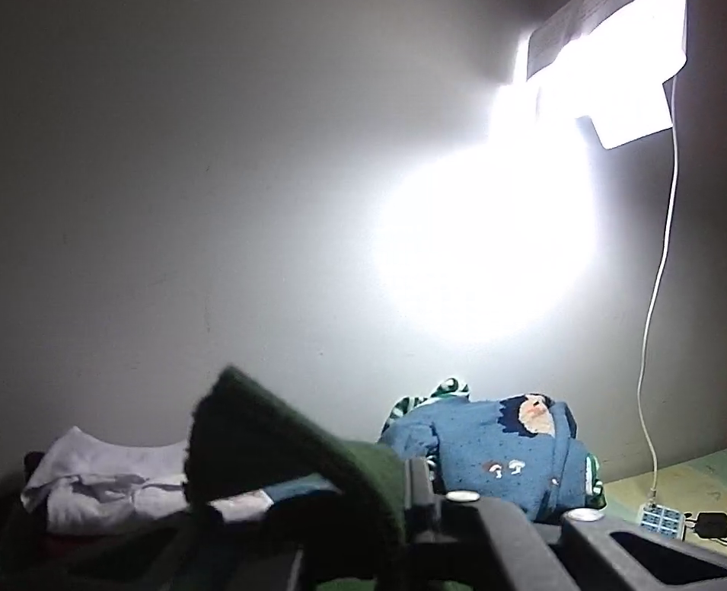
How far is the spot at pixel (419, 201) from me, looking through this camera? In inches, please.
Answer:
About 32.3 in.
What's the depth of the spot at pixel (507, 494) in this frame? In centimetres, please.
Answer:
Roughly 65.5 cm from the viewpoint.
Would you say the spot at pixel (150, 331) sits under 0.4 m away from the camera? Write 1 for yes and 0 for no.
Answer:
0
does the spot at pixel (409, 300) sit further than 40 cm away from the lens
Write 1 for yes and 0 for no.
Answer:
1
